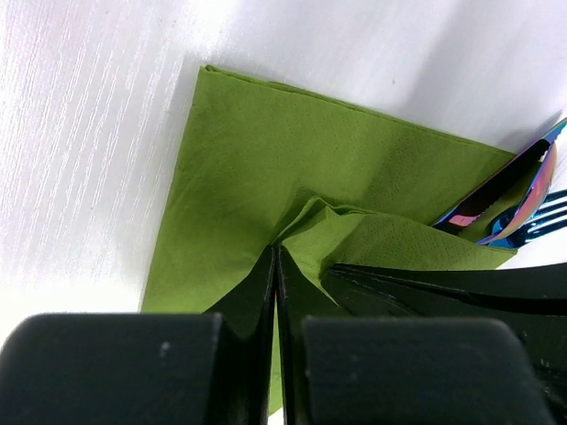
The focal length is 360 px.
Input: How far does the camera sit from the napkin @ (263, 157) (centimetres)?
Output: 13.0 centimetres
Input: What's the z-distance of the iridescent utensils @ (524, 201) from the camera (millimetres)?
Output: 179 millimetres
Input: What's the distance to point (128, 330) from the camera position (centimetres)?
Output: 3.4 centimetres
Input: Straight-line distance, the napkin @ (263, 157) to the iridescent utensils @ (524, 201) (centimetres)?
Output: 13.8 centimetres
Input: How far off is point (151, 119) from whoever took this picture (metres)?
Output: 0.112 metres
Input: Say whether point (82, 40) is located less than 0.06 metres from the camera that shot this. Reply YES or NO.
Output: NO
